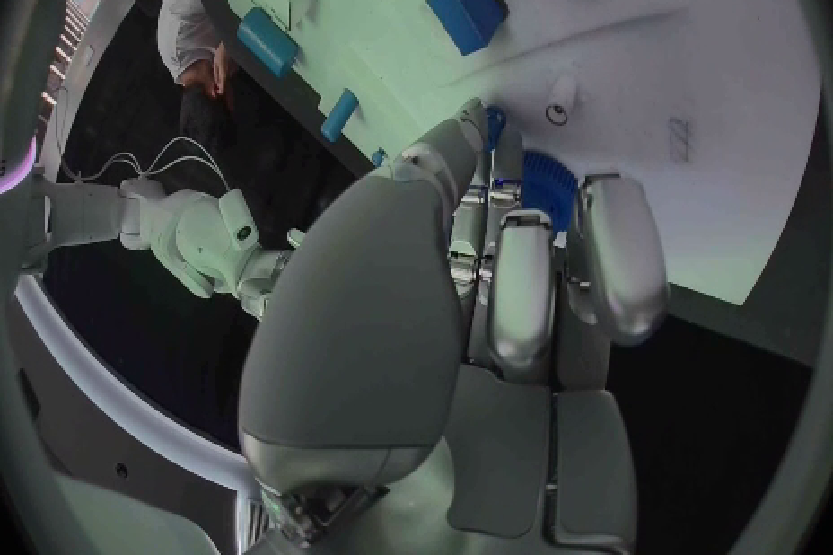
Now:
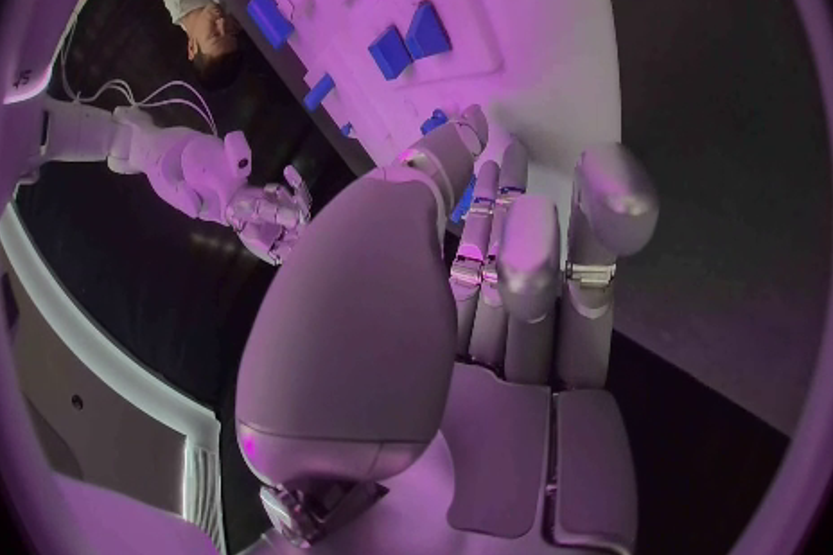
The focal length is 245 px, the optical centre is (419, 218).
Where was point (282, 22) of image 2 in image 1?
[281, 39]
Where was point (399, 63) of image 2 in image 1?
[486, 19]
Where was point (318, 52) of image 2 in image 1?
[331, 67]
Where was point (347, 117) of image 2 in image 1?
[377, 142]
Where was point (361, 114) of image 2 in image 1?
[397, 132]
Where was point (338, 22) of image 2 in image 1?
[355, 6]
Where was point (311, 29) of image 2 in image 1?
[317, 38]
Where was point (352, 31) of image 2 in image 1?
[379, 11]
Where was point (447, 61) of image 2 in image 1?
[580, 4]
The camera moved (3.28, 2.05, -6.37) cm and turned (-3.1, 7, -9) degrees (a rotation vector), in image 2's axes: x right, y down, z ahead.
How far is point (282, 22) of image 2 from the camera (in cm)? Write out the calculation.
Match in image 1: (281, 39)
Lens distortion: too large to triangulate
Depth by eye ≈ 22.2 cm
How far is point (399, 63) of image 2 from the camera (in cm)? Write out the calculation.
Match in image 1: (486, 19)
Lens distortion: too large to triangulate
Depth by eye ≈ 13.2 cm
